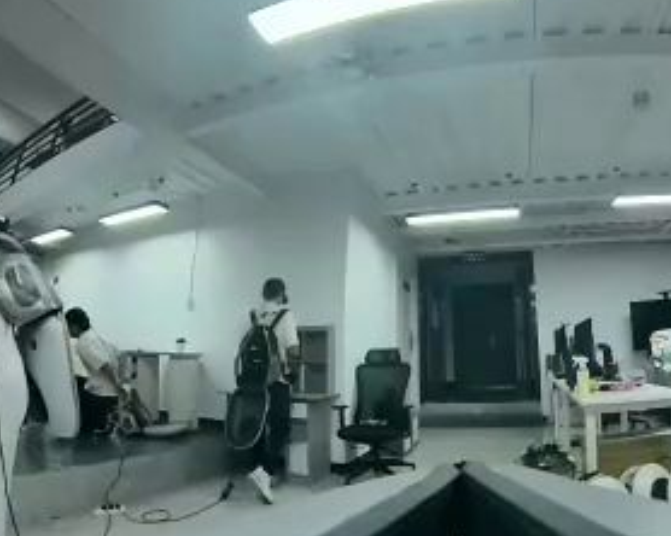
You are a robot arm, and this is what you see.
Input: How far is the point at (x=611, y=435) from me, looking through this camera? Give it in meters. No need to be exact. Answer in a sentence.
Output: It's about 1.5 m away.
Input: How far is the point at (x=375, y=109) from me, looking through this camera? Give it in meters. No need to be exact. Answer in a sentence.
Output: It's about 2.7 m away.
Input: How far is the point at (x=298, y=191) from me, looking through this camera? Give it in meters. No need to be exact. Answer in a sentence.
Output: It's about 3.7 m away.
Input: How far is the point at (x=483, y=73) from me, looking through this camera? Give it in meters. No need to be exact. Answer in a sentence.
Output: It's about 1.9 m away.
Input: How far is the point at (x=288, y=484) from me, looking through this camera? Give it in meters. No need to be exact. Answer in a sentence.
Output: It's about 2.6 m away.
Input: How far is the point at (x=184, y=162) from me, looking through this camera? Give it in meters. No need to be exact. Answer in a sentence.
Output: It's about 3.7 m away.
